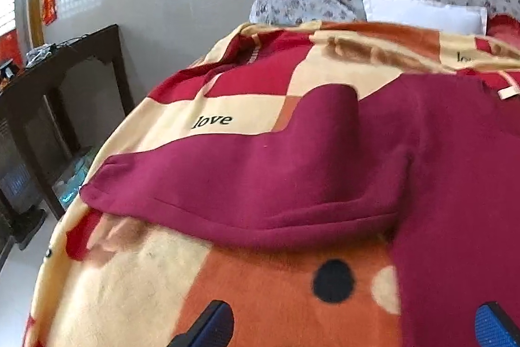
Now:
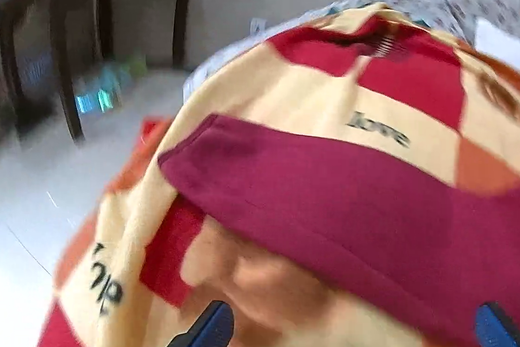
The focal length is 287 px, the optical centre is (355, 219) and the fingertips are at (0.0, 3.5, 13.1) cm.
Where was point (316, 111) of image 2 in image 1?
[175, 129]
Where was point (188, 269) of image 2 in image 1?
[90, 242]
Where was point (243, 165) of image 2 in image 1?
[123, 178]
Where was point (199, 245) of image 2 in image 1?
[97, 228]
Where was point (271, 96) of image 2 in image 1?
[151, 132]
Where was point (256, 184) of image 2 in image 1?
[129, 185]
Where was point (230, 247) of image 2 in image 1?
[110, 223]
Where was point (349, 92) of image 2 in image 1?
[197, 106]
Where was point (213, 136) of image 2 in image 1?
[107, 168]
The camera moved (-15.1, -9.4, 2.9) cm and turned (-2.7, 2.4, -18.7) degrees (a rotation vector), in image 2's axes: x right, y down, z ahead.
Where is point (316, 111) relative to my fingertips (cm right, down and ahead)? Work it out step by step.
In image 1: (175, 129)
Lens distortion: too large to triangulate
Depth by eye ≈ 24.2 cm
Right of the camera ≈ -3.5 cm
Down from the camera ≈ -9.6 cm
From the fingertips = (right, down, depth) - fingertips = (-3.5, -9.6, 24.2) - (0.0, 3.5, 13.1) = (-3.5, -13.1, 11.1) cm
Would closing now pinch that exact spot? no
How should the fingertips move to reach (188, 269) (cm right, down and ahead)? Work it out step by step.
In image 1: (90, 242)
Lens distortion: too large to triangulate
Depth by eye ≈ 13.6 cm
Right of the camera ≈ -9.2 cm
Down from the camera ≈ 2.8 cm
From the fingertips = (right, down, depth) - fingertips = (-9.2, 2.8, 13.6) - (0.0, 3.5, 13.1) = (-9.2, -0.7, 0.5) cm
Would closing now pinch that exact spot? no
